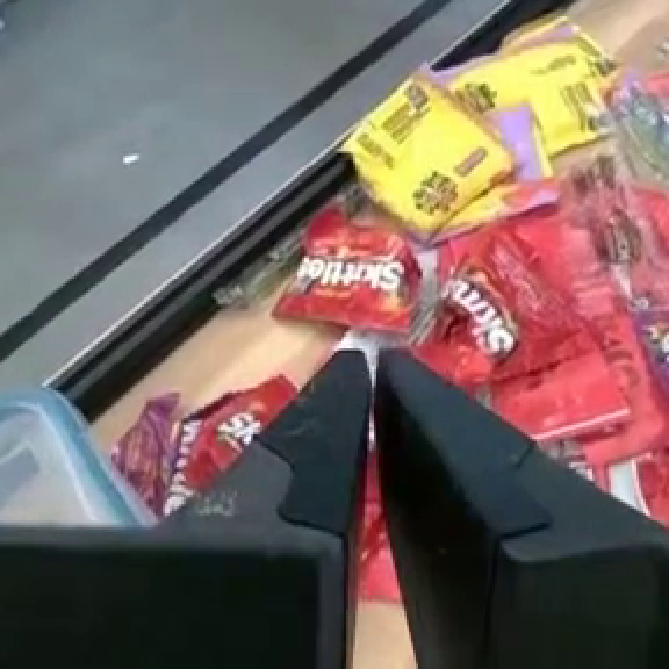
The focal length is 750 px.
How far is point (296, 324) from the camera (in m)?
0.377
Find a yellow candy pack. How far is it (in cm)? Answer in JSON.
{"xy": [547, 75], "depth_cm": 40.7}
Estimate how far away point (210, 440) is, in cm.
31.8
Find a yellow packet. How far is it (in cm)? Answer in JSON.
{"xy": [428, 154], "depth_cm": 38.4}
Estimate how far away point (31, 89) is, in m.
2.444
